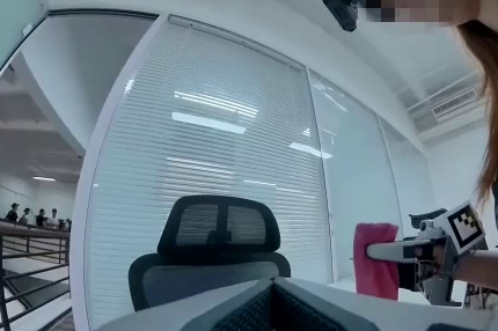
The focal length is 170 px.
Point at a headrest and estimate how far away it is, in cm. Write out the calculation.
Pixel: (203, 223)
Edge pixels: (218, 196), (218, 254)
Span in pixels = 254 - 196 = 58 px
True span ≈ 17.7 cm
Distance = focal length · true span / span in pixels = 170 · 17.7 / 58 = 51.9 cm
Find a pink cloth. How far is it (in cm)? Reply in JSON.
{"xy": [378, 279], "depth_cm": 23.2}
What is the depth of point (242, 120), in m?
0.851
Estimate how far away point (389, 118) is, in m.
1.938
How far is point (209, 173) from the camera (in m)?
0.700
